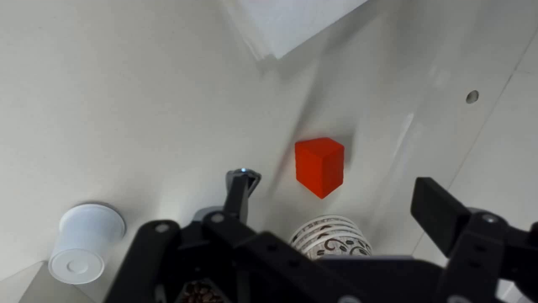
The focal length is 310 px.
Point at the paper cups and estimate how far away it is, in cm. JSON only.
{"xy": [331, 237], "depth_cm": 30.1}
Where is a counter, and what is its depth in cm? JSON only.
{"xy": [148, 104], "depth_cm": 24.1}
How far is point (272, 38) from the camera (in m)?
0.225
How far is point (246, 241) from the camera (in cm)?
9.3
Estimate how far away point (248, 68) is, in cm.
24.6
